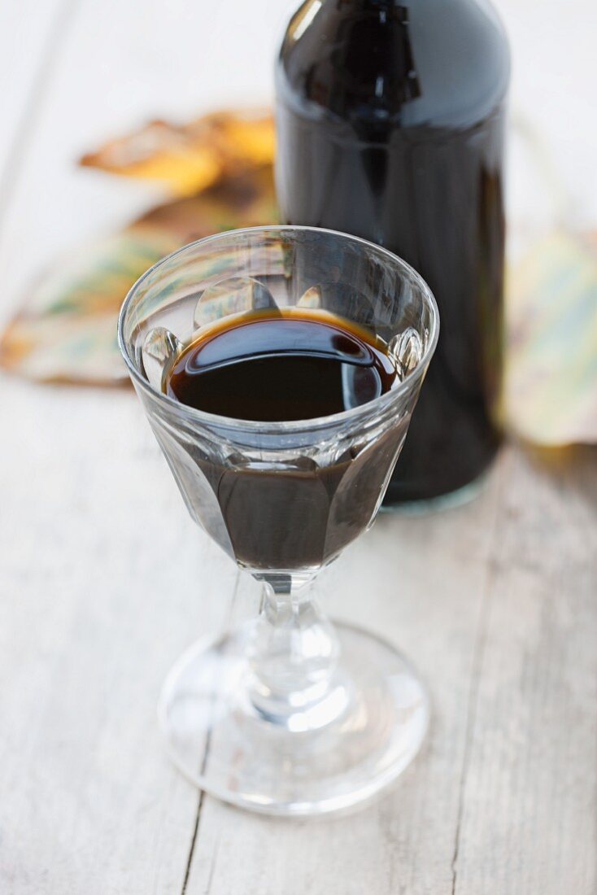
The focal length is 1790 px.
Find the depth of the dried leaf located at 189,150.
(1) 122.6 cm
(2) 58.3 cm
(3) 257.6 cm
2

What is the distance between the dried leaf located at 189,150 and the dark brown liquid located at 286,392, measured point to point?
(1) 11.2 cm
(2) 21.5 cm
2

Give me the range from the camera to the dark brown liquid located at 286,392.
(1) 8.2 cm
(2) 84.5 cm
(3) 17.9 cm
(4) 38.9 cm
4

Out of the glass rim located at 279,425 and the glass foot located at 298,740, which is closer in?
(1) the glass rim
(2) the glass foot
1

